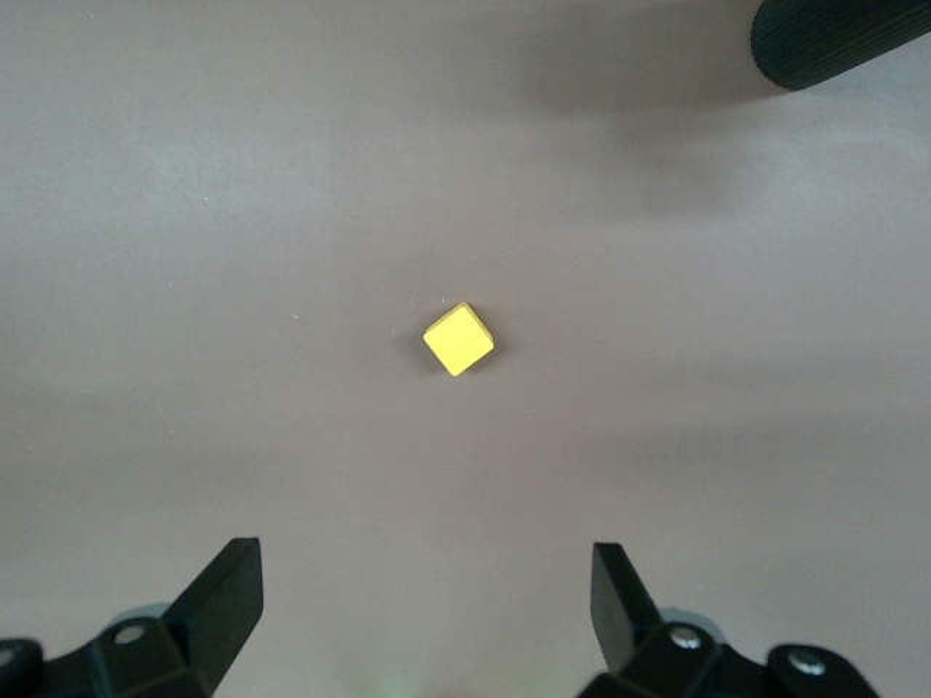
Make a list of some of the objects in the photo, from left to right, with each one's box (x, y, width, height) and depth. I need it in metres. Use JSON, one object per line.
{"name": "yellow cube", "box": [423, 302, 72, 75], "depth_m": 0.529}
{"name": "dark green cylinder", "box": [751, 0, 180, 90], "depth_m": 0.458}

